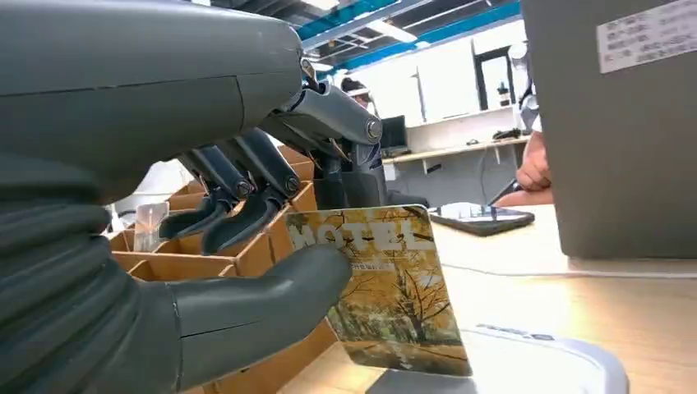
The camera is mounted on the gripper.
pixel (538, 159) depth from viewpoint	77.2 cm.
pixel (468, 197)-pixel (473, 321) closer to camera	Pixel (473, 321).
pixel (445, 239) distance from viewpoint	41.3 cm.
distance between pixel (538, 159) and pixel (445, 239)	48.7 cm.
